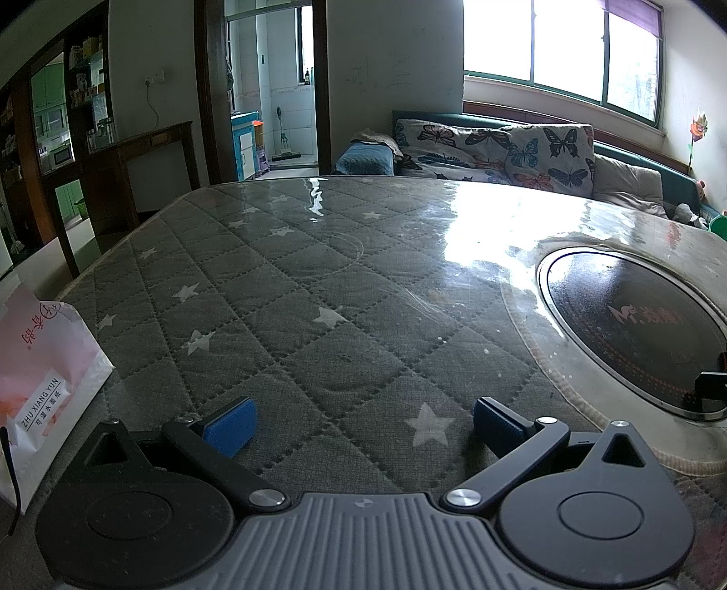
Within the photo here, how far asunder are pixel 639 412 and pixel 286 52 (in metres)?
4.445

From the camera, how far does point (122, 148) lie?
117.7cm

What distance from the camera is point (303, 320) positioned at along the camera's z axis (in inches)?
8.65

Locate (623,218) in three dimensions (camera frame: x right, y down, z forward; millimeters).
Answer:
(425, -170, 421)

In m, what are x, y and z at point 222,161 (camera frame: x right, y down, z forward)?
(-0.982, -1.094, 1.993)

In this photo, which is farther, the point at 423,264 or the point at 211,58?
the point at 211,58

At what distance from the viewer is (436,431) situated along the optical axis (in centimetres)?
15.1

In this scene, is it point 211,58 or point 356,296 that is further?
point 211,58

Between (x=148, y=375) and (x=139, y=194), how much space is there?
8.574 ft

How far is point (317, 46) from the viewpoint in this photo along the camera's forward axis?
1.442 meters

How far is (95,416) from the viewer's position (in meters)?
0.149

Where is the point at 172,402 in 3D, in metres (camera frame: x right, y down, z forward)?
(-0.108, 0.045, 0.163)

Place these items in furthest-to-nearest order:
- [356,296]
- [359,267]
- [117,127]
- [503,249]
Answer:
[117,127] > [503,249] > [359,267] > [356,296]

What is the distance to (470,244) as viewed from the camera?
0.309 m

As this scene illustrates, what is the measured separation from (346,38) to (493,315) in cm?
199.3

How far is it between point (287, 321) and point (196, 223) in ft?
0.861

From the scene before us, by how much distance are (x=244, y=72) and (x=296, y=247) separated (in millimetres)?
4189

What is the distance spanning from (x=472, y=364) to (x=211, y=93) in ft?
7.664

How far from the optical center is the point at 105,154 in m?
1.158

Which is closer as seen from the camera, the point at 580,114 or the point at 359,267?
the point at 359,267

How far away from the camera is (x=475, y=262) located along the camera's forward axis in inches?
11.08

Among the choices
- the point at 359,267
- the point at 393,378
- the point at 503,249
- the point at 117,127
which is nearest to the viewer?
the point at 393,378

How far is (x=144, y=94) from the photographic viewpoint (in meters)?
1.579
